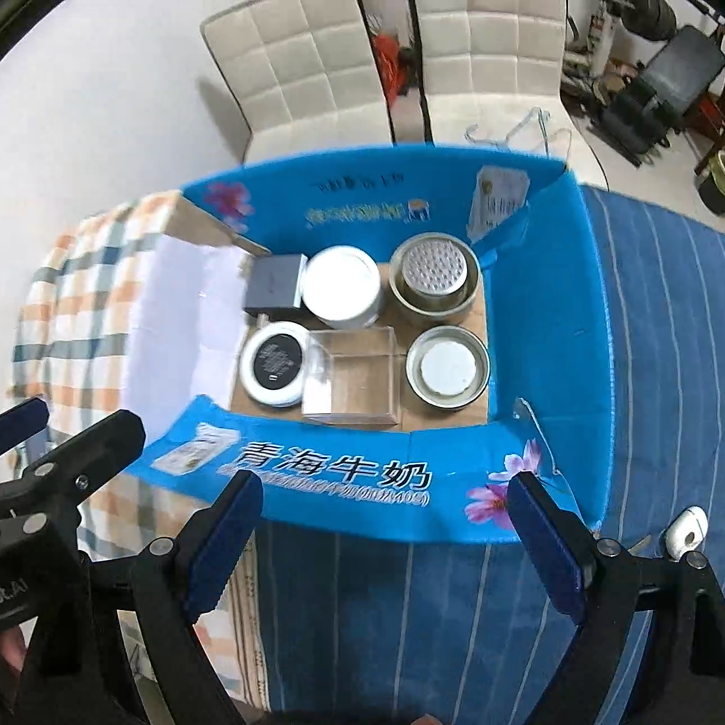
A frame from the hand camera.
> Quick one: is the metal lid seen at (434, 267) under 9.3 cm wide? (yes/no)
yes
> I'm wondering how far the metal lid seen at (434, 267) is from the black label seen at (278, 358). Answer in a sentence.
The distance separating the black label seen at (278, 358) and the metal lid seen at (434, 267) is roughly 14.5 cm.
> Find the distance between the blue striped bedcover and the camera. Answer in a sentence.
Along the camera's viewing axis, the blue striped bedcover is 25.4 cm out.
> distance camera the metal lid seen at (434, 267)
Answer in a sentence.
From the look of it, the metal lid seen at (434, 267) is 23.9 cm from the camera.
